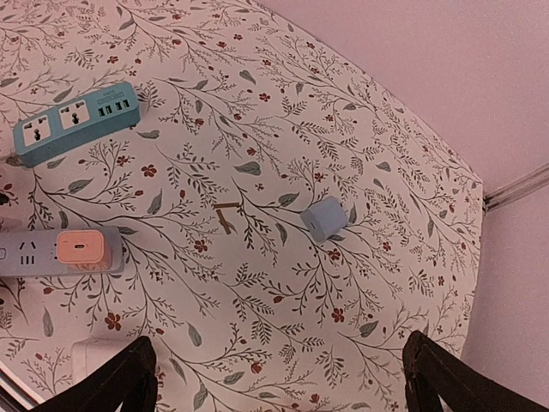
Only counting the approach direction, the plug at (69, 124) is forward of the fingertip plane by twenty-one centimetres.
Relative to my fingers, the plug at (69, 124) is on my left.
Looking through the wrist camera, the vertical separation between the gripper's forward line and the plug at (69, 124) is six centimetres up.
